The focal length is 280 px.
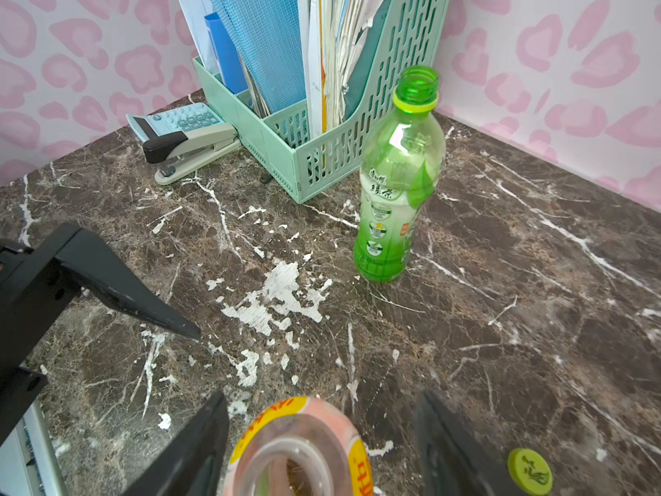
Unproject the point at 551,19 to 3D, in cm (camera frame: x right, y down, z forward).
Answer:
(31.1, -30.0, 40.2)

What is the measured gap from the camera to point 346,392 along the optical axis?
0.286 metres

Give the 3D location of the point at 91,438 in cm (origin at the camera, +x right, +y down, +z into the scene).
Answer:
(-23.6, 17.5, 26.4)

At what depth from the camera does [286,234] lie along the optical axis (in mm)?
393

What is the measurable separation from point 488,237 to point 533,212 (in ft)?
0.284

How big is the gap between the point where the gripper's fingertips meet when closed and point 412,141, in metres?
0.177

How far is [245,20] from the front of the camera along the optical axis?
33.7 cm

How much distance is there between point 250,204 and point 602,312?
1.530ft

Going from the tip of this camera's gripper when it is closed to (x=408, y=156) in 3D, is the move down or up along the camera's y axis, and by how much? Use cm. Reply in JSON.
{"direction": "up", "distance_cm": 11.4}

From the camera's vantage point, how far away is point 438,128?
8.35 inches

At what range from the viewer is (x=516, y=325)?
0.322 metres

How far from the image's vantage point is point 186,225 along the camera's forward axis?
405 millimetres

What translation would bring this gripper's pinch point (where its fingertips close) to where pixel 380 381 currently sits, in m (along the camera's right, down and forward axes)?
(0.055, 0.079, 0.196)

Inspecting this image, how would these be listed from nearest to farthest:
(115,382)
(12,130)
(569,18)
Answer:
(115,382), (569,18), (12,130)

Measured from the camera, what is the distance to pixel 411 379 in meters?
0.292

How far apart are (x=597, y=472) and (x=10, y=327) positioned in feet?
1.423

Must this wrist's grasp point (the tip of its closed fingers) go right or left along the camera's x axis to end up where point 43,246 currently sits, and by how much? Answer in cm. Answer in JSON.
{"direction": "left", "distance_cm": 14.1}

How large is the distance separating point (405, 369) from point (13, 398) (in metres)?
0.296

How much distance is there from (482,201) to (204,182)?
1.437ft

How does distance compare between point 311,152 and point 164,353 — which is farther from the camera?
point 311,152

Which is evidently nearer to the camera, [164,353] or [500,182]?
[164,353]

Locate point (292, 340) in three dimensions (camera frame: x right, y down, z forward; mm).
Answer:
(-44, 98, 314)

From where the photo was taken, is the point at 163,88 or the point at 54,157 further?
the point at 163,88

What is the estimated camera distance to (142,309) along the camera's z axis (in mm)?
145

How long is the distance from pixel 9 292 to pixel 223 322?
215 millimetres

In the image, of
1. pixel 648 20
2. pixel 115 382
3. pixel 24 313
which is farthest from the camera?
pixel 648 20

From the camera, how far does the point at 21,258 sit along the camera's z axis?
129 millimetres
